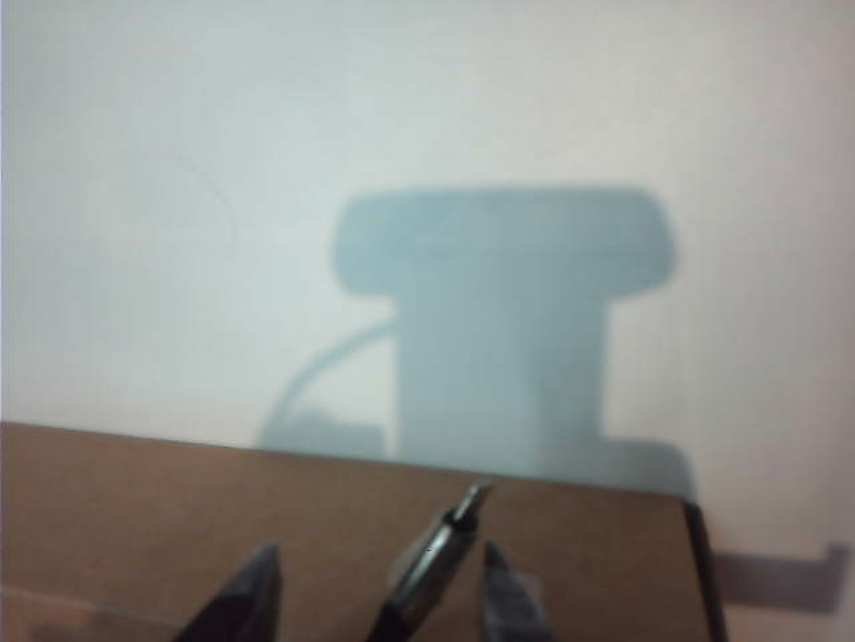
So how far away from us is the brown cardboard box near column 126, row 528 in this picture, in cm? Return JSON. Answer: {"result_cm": 15.0}
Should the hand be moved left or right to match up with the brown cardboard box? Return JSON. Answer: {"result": "left"}
